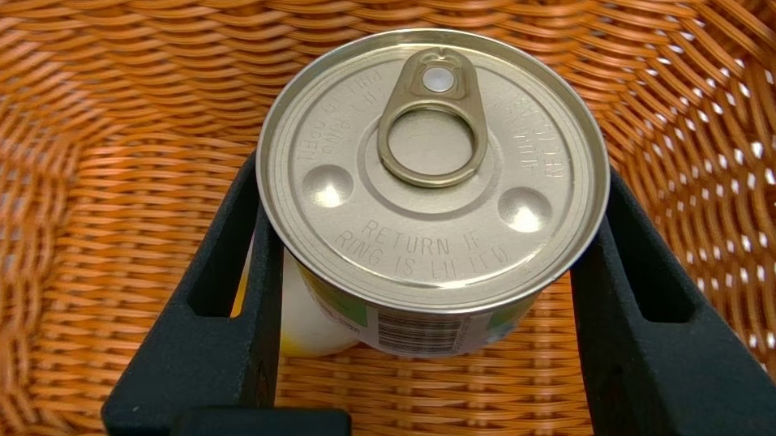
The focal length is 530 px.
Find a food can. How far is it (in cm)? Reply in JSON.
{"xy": [435, 172], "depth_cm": 9.7}
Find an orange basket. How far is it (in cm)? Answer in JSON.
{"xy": [75, 64], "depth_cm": 20.1}
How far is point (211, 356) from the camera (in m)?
0.077
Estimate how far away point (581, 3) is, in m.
0.164
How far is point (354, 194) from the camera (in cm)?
9.8
